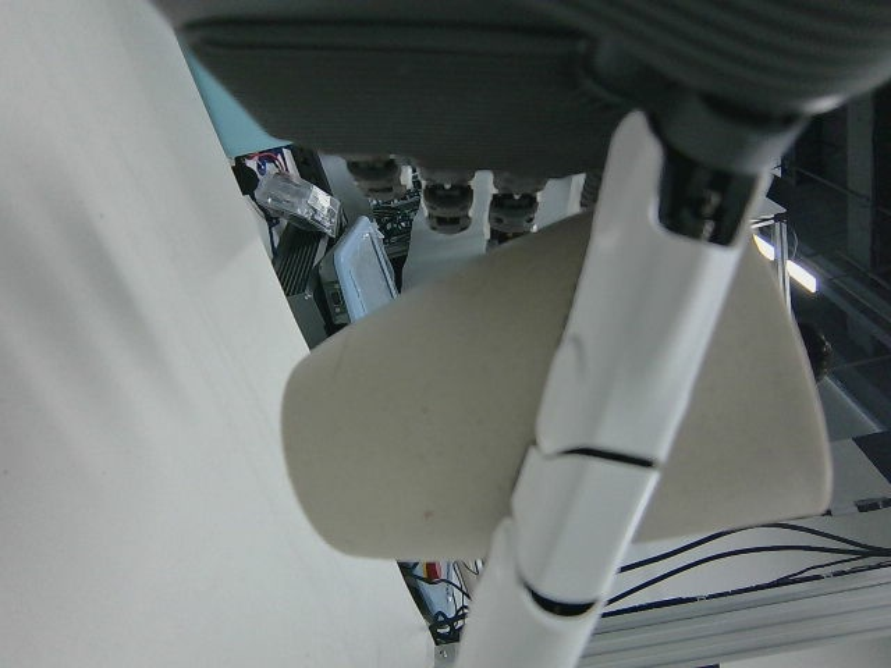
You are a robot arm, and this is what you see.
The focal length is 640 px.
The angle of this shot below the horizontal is 9°.
